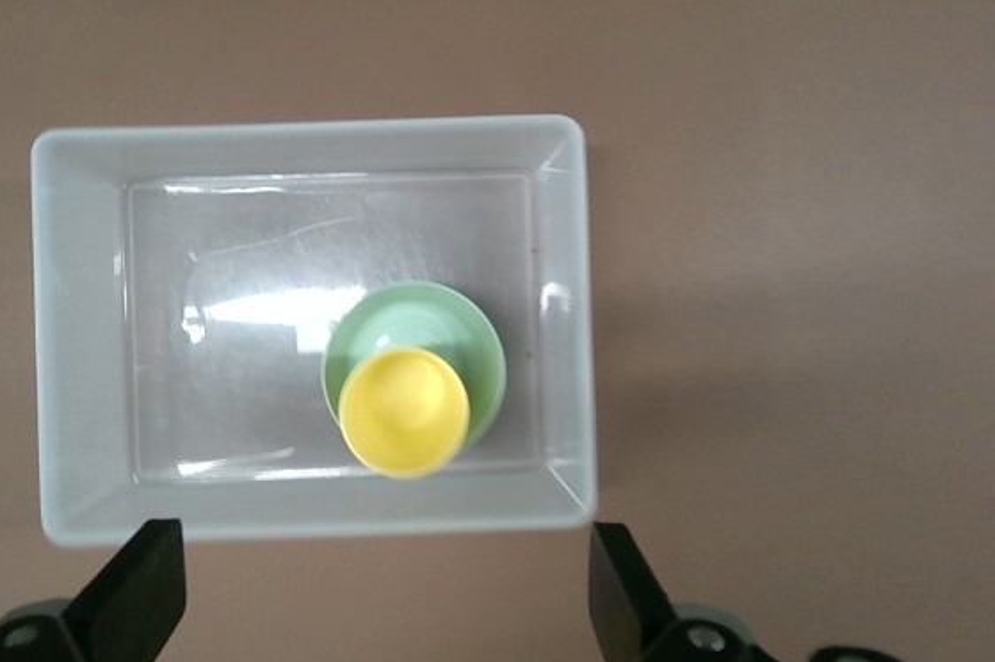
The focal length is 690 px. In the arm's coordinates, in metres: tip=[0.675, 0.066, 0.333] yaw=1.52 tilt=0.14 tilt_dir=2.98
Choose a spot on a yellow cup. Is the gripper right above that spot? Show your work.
Yellow cup: pixel (403, 403)
Spot straight below the gripper: (409, 425)
Offset right in the image ≈ -0.004 m
Offset up in the image ≈ 0.014 m
Image right, in the arm's axes = (cos(yaw), sin(yaw)) = (cos(1.52), sin(1.52)) = (0.051, 0.999)
Image up, in the arm's axes = (-sin(yaw), cos(yaw)) = (-0.999, 0.051)
Move = offset right × image right + offset up × image up = -0.004 × (0.051, 0.999) + 0.014 × (-0.999, 0.051) = (-0.014, -0.003) m
New position = tip + move = (0.675, 0.066) + (-0.014, -0.003) = (0.661, 0.063) m
Distance to move = √((-0.014)² + (-0.003)²) = 0.014 m
Lined up (within 0.02 m)? 0.014 < 0.02, so yes
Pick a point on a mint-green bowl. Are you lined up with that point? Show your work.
Mint-green bowl: pixel (419, 314)
Spot straight below the gripper: (409, 425)
Offset right in the image ≈ 0.006 m
Offset up in the image ≈ 0.070 m
Image right, in the arm's axes = (cos(yaw), sin(yaw)) = (cos(1.52), sin(1.52)) = (0.051, 0.999)
Image up, in the arm's axes = (-sin(yaw), cos(yaw)) = (-0.999, 0.051)
Move = offset right × image right + offset up × image up = 0.006 × (0.051, 0.999) + 0.070 × (-0.999, 0.051) = (-0.070, 0.010) m
New position = tip + move = (0.675, 0.066) + (-0.070, 0.010) = (0.605, 0.076) m
Distance to move = √((-0.070)² + 0.010²) = 0.071 m
Lined up (within 0.02 m)? 0.071 ≥ 0.02, so no
